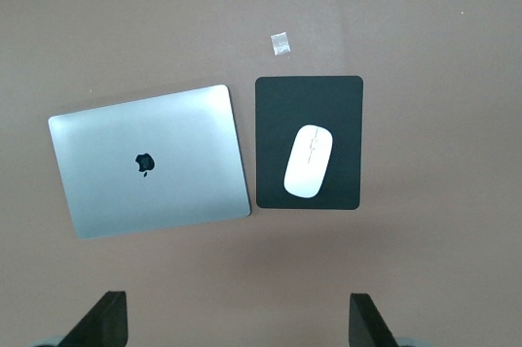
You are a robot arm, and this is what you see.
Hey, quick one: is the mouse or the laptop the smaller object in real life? mouse
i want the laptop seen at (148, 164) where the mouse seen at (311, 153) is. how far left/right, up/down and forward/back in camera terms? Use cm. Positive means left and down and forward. -25.7, -1.8, -1.8
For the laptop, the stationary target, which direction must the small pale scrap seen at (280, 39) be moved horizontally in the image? left
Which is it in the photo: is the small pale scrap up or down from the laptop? up
